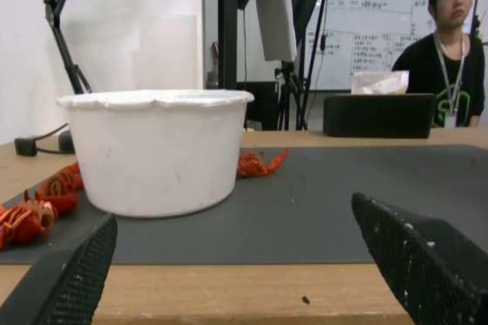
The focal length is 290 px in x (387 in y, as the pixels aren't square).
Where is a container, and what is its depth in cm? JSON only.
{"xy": [157, 151], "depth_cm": 26.2}
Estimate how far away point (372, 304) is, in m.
0.18
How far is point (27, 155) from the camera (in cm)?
57.3
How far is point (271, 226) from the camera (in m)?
0.27
